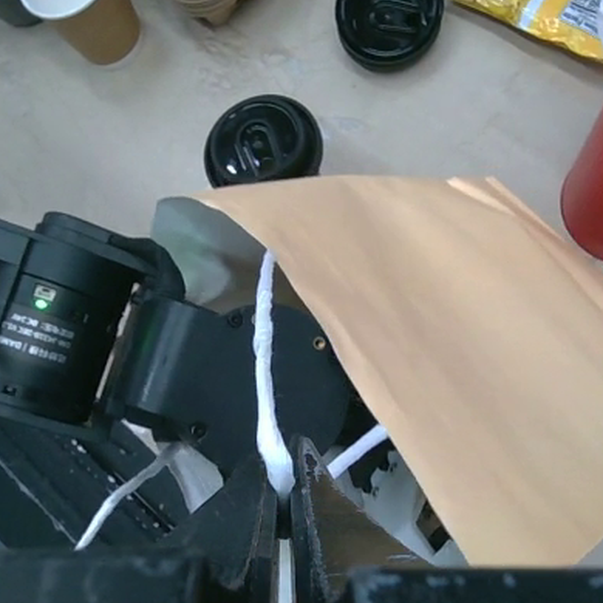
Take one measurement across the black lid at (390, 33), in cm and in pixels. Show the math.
Real span: about 8.2 cm
Edges: (339, 33), (438, 33)
Apparent span = 438 - 339 = 99 px
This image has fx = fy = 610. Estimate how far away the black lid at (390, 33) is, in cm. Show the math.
Distance from the camera = focal length * real span / apparent span = 610 * 8.2 / 99 = 50.5 cm
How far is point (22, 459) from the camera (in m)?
0.546
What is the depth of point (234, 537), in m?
0.084
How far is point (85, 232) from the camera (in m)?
0.242
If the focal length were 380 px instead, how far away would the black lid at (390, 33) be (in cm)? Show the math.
Distance from the camera = focal length * real span / apparent span = 380 * 8.2 / 99 = 31.5 cm
